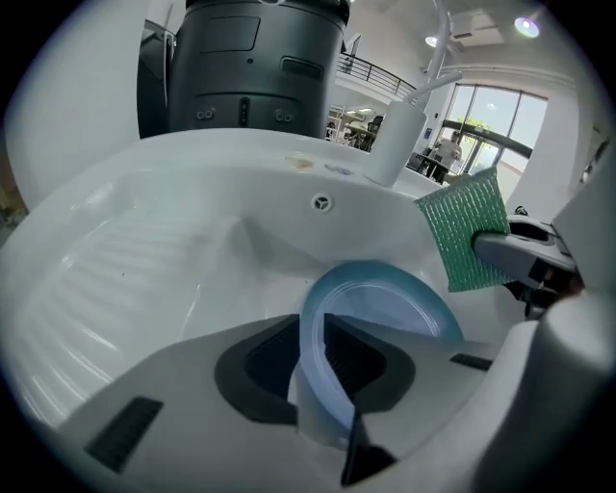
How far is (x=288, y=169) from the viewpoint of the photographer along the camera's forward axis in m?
0.15

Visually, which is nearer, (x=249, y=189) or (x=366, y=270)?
(x=249, y=189)

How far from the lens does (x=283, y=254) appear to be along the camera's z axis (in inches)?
8.38

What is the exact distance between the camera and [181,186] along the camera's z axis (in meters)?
0.13

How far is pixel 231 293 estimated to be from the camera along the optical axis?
12.7 cm

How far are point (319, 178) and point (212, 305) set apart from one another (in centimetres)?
16.7

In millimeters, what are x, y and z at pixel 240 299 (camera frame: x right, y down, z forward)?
(-75, 59, 140)

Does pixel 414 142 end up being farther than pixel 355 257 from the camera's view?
No

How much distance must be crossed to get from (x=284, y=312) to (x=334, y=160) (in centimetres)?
24.4

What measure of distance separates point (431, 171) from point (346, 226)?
3.70 m

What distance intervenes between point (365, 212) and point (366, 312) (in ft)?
0.50

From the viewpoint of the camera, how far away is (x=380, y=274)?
24.3cm

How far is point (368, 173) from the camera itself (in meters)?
0.19

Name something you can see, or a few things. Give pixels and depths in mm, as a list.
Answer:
- plate (380, 302): 221 mm

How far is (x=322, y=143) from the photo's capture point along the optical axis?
0.21 m

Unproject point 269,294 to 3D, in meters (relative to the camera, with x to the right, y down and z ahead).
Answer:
(-0.059, 0.070, 0.195)

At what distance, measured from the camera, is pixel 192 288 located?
87mm

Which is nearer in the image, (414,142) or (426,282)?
(414,142)
